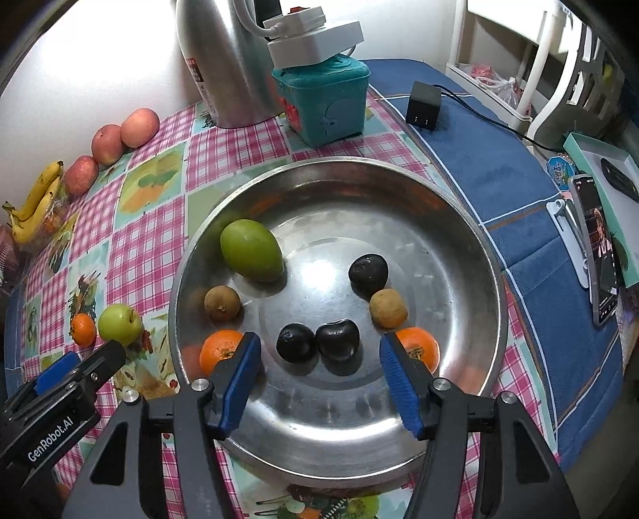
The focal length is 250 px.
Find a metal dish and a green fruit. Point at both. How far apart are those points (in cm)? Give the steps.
Metal dish: pixel (324, 428), depth ≈ 14.3 cm
Green fruit: pixel (251, 251), depth ≈ 16.3 cm
Difference in the image plane ≈ 13.0 cm
Depth difference = 16.3 - 14.3 = 2.0 cm
Straight-line distance = √(difference in the image plane² + depth difference²) = √(13.0² + 2.0²) = 13.2 cm
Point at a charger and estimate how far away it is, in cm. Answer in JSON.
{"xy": [424, 102], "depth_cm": 20.7}
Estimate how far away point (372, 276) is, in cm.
16.0
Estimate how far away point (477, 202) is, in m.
0.197
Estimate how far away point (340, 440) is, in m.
0.136
